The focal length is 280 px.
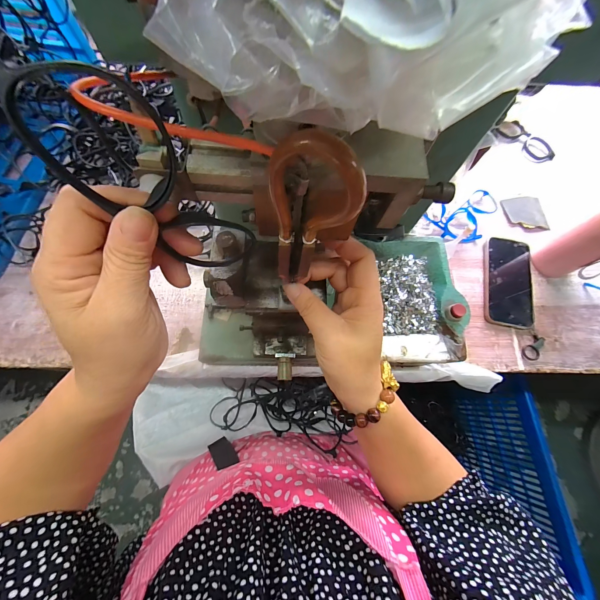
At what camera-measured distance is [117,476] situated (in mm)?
978

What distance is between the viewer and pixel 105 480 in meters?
0.97

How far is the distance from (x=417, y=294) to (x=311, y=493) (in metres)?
0.29

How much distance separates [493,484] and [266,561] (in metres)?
1.03

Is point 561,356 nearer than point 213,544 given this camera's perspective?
No

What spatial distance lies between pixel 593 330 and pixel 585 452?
1072mm

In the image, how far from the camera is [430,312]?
39.0 centimetres

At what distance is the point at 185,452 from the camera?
0.47 metres

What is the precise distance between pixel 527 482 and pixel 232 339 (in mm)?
942

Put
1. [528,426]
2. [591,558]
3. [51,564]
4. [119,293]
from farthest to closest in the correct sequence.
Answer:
[591,558] → [528,426] → [51,564] → [119,293]

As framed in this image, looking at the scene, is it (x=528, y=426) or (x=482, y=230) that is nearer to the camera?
(x=482, y=230)

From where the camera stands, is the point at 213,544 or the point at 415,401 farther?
the point at 415,401

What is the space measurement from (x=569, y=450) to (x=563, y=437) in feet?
0.15

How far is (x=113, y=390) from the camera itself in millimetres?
167

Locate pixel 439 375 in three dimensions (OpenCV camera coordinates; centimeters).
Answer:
(21.6, 11.8, 43.1)

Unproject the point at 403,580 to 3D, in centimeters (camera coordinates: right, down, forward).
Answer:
(7.3, 19.8, 19.1)

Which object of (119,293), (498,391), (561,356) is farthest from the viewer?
(498,391)

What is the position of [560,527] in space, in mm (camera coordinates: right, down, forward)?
(641, 561, 675)

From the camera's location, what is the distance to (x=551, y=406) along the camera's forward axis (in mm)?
1194

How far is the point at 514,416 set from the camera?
0.80 m

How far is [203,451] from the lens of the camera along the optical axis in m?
0.47

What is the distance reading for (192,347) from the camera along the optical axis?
0.42m

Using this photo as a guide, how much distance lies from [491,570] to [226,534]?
209mm
